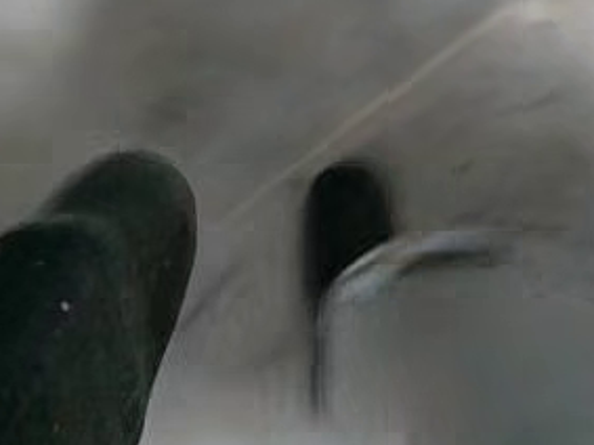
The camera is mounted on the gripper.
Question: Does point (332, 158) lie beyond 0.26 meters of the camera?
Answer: yes

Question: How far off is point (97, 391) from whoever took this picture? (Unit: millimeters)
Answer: Point (97, 391) sits about 76 millimeters away.

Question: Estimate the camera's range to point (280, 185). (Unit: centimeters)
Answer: Estimated at 62.0 centimeters.

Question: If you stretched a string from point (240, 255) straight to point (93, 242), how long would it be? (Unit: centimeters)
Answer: The distance is about 54.7 centimeters.

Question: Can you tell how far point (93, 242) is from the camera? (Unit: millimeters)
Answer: It's roughly 78 millimeters from the lens.

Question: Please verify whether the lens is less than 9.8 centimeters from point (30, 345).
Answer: yes

